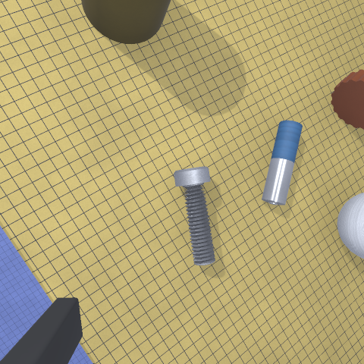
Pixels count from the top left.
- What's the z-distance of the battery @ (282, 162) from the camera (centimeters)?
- 21.8 centimeters
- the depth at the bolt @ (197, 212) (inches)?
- 7.8 inches
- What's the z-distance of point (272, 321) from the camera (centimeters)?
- 23.1 centimeters
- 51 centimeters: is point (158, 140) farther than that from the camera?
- nope
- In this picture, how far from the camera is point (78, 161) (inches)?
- 7.7 inches
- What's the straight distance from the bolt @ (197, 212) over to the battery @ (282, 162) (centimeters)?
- 7.8 centimeters
